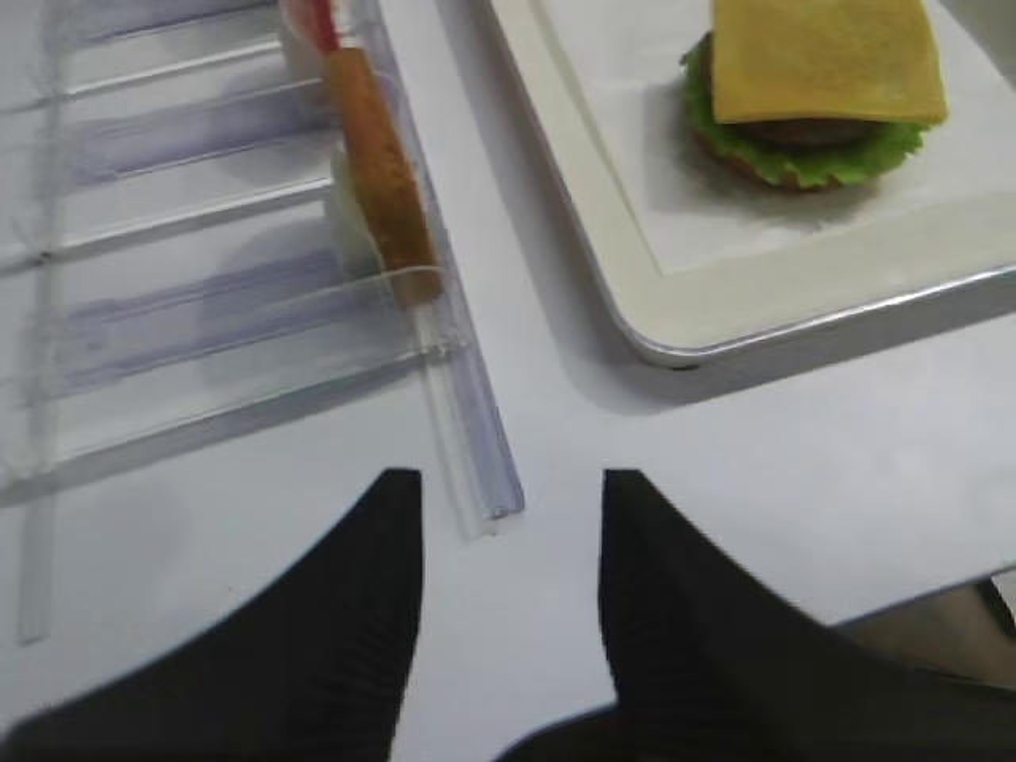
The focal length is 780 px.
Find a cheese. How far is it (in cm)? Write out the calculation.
Position in the image: (791, 59)
Edges: (715, 61), (937, 61)
Apparent size = 937 - 715 = 222 px
True size ≈ 9.2 cm
Depth = focal length × true size / apparent size = 780 × 9.2 / 222 = 32.3 cm
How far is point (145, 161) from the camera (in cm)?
39.1
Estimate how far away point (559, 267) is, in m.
0.35
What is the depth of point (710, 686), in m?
0.07
